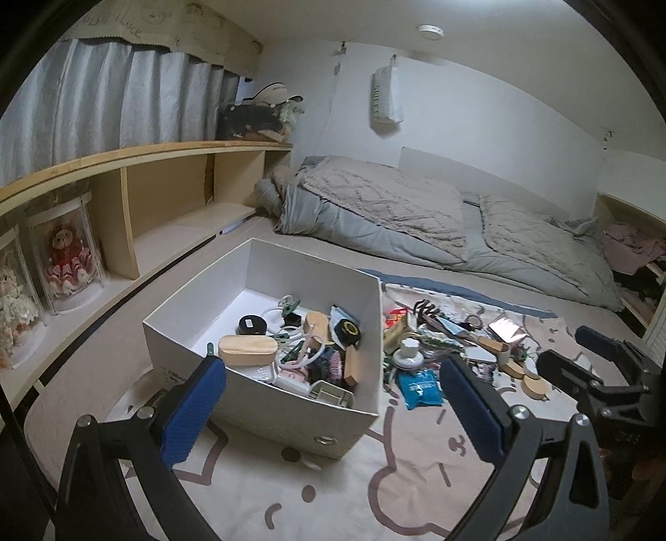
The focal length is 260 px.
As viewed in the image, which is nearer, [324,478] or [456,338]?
[324,478]

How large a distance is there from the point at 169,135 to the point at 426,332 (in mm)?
1013

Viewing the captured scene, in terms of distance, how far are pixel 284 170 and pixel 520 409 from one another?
108.3cm

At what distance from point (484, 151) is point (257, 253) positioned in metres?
1.267

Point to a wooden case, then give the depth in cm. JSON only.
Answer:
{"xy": [248, 351], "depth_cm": 33.3}

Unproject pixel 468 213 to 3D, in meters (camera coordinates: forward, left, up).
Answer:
(1.066, -0.659, 0.345)

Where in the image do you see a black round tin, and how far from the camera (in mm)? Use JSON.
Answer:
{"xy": [252, 325], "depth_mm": 413}

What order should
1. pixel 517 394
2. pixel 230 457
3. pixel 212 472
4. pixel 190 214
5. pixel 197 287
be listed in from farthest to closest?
pixel 190 214
pixel 517 394
pixel 197 287
pixel 230 457
pixel 212 472

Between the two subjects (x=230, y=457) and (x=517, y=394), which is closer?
(x=230, y=457)

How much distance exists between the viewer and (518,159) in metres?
0.992

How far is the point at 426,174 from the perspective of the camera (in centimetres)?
115.6

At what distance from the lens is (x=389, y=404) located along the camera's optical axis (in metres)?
0.346

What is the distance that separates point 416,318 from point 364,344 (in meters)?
0.168

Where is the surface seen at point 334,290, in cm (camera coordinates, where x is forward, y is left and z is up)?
(50.2, -0.7, -1.1)

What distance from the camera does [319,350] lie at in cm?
36.2

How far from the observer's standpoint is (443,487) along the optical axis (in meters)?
0.223

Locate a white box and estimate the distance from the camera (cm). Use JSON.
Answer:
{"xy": [267, 410], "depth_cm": 23.0}

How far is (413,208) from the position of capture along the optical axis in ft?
3.033

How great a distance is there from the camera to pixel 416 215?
910mm

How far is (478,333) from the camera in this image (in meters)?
0.506
